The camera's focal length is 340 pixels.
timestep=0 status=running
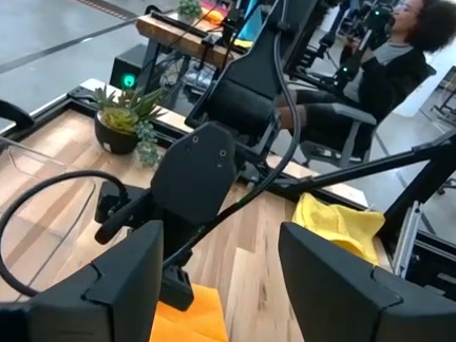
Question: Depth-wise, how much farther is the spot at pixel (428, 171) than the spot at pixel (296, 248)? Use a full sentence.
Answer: Seen from the camera, the spot at pixel (428, 171) lies further off than the spot at pixel (296, 248) by about 59.7 centimetres.

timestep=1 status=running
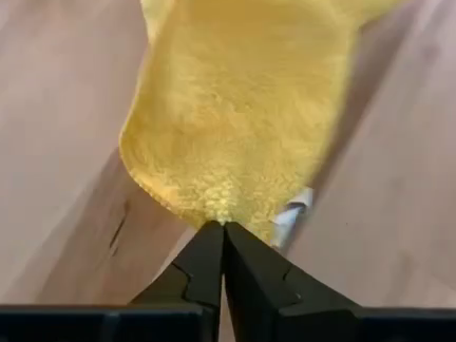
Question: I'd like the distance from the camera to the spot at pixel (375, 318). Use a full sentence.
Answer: In camera coordinates, the spot at pixel (375, 318) has a depth of 3.6 centimetres.

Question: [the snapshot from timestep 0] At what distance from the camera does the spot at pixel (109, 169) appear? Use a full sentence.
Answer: The spot at pixel (109, 169) lies at roughly 59.2 centimetres from the camera.

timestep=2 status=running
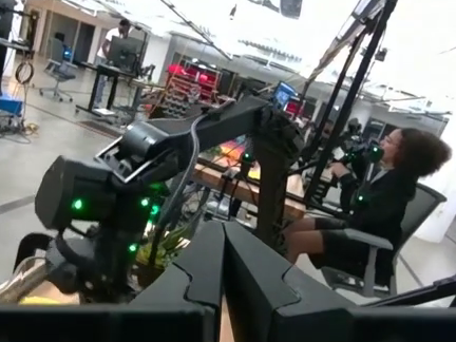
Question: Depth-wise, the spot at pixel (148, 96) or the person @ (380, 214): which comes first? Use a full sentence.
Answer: In this photo, of the spot at pixel (148, 96) and the person @ (380, 214), the one closer to the camera is the person @ (380, 214).

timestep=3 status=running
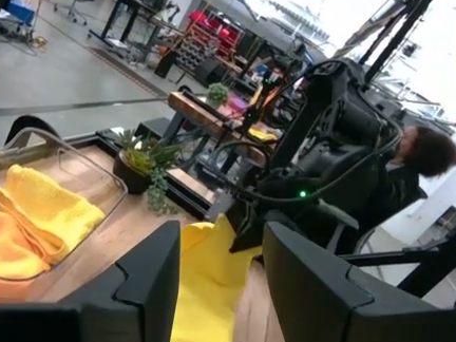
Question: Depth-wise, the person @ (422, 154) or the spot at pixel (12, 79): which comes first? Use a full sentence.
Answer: Between the person @ (422, 154) and the spot at pixel (12, 79), the one more in the foreground is the person @ (422, 154).

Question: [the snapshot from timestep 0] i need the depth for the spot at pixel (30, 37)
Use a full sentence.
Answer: The z-distance from the camera to the spot at pixel (30, 37) is 300.6 centimetres.

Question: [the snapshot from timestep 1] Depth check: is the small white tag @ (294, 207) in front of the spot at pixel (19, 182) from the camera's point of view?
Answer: no

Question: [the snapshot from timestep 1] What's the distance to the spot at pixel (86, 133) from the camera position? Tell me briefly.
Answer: The depth of the spot at pixel (86, 133) is 14.1 centimetres.

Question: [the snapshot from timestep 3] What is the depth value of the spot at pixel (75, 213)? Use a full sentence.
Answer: Along the camera's viewing axis, the spot at pixel (75, 213) is 44.2 centimetres out.

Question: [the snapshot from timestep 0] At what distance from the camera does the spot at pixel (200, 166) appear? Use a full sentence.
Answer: Judging by eye, the spot at pixel (200, 166) is 27.4 centimetres from the camera.

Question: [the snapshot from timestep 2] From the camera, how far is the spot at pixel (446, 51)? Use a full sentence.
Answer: In camera coordinates, the spot at pixel (446, 51) has a depth of 447.9 centimetres.

